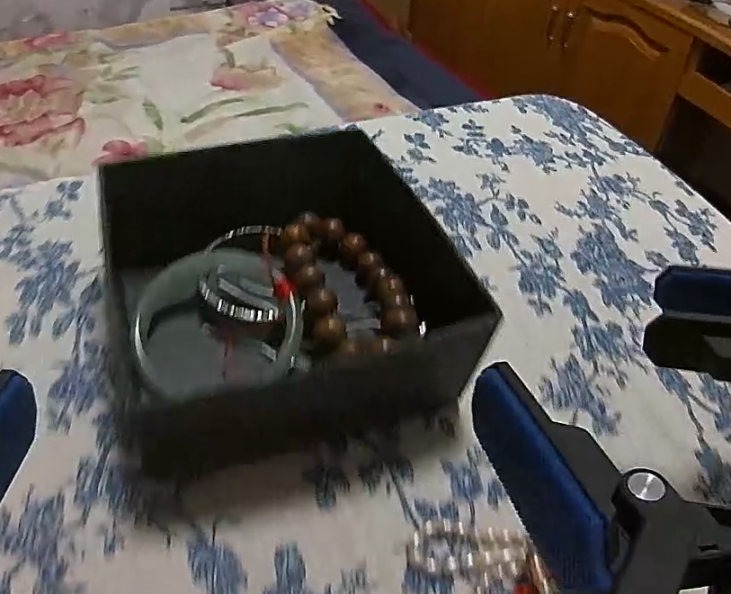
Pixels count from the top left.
Operator: dist the point at column 560, row 40 to the black box located at column 302, row 398? Roughly is fine.
Robot: 1521 mm.
